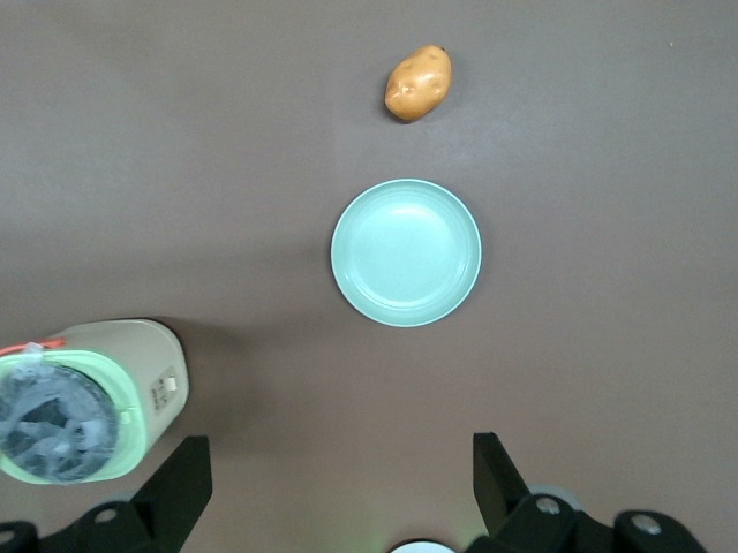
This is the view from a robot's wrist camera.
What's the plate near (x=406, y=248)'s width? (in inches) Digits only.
7.8
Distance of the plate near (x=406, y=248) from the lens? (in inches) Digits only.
23.8
